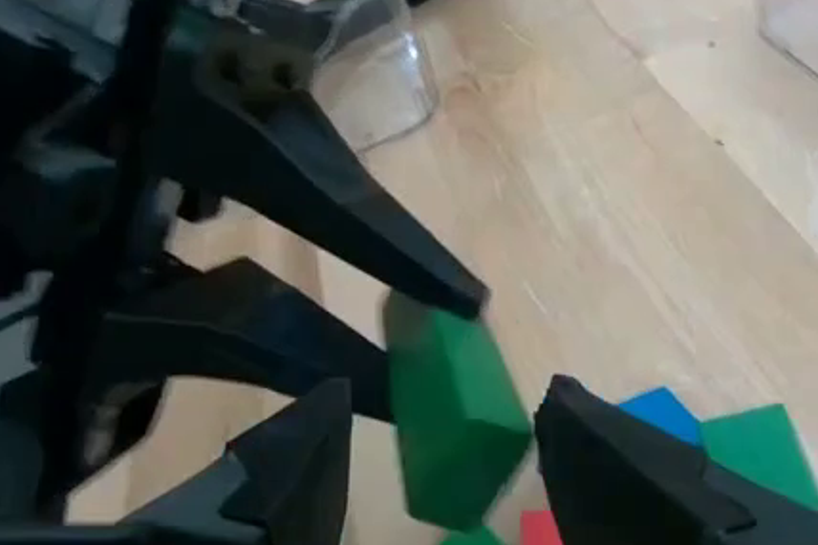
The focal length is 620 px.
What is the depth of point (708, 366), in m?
0.262
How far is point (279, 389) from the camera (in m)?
0.148
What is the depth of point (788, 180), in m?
0.297
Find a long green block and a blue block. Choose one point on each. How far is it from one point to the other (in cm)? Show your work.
Long green block: at (455, 404), depth ≈ 11.5 cm
Blue block: at (654, 406), depth ≈ 25.5 cm
Offset in the image plane ≈ 10.0 cm
Depth offset = 25.5 - 11.5 = 14.0 cm
Distance = √(offset in the image plane² + depth offset²) = √(10.0² + 14.0²) = 17.2 cm
